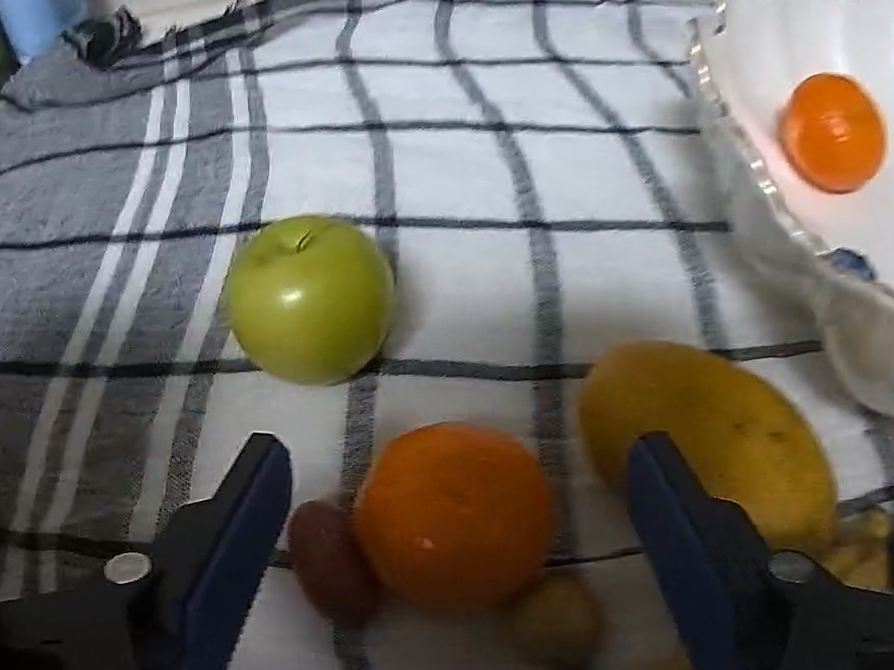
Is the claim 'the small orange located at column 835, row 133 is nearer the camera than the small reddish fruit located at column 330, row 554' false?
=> yes
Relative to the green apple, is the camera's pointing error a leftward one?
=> no
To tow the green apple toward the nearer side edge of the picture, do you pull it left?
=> yes
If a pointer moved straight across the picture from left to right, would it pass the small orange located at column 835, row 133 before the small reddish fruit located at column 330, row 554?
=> no
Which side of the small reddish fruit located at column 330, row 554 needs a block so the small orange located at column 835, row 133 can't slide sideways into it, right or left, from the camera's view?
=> right
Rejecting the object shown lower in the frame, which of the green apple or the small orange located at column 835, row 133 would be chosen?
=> the small orange
